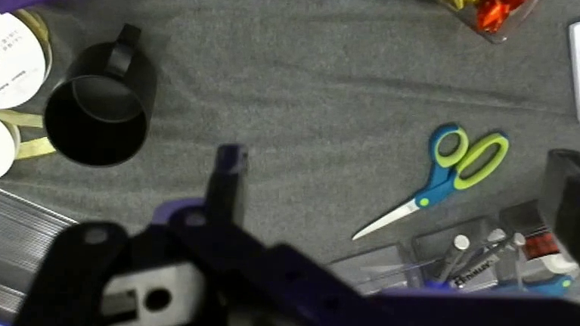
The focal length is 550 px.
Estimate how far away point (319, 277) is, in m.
0.09
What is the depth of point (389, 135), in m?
0.60
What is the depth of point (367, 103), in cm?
57.9
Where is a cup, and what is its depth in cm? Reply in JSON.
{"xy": [97, 114], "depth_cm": 51.4}
